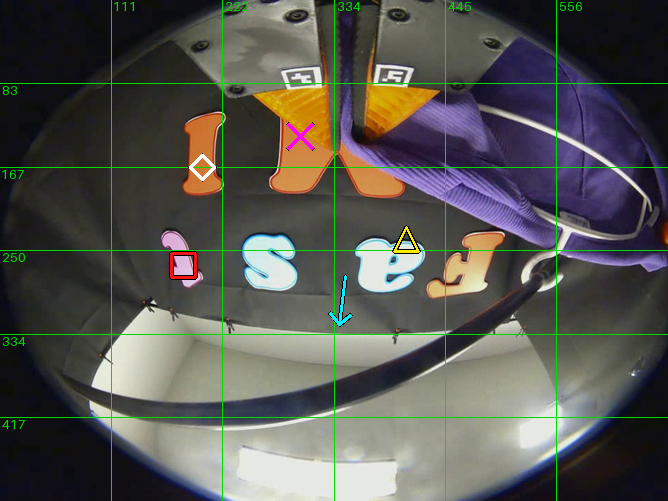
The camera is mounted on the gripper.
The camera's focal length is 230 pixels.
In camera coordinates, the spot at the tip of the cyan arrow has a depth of 84.3 cm.
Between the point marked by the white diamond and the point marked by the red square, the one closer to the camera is the point marked by the white diamond.
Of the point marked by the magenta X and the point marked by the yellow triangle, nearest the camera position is the point marked by the magenta X.
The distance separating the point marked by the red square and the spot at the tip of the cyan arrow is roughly 68.1 cm.
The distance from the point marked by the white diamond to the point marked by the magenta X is 30.7 cm.
